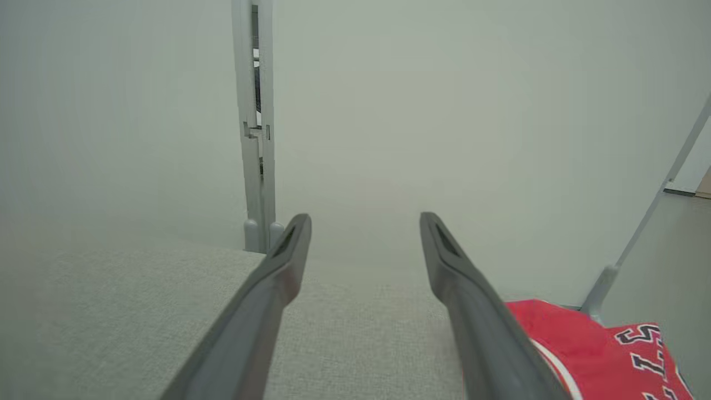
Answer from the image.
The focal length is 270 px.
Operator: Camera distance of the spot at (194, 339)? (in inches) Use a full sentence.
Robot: Seen from the camera, the spot at (194, 339) lies at a depth of 11 inches.
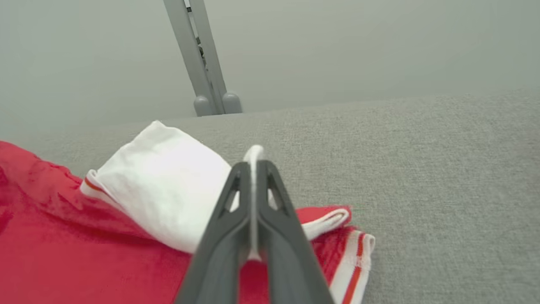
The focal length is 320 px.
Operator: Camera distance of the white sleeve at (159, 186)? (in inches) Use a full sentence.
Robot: Seen from the camera, the white sleeve at (159, 186) lies at a depth of 6 inches.
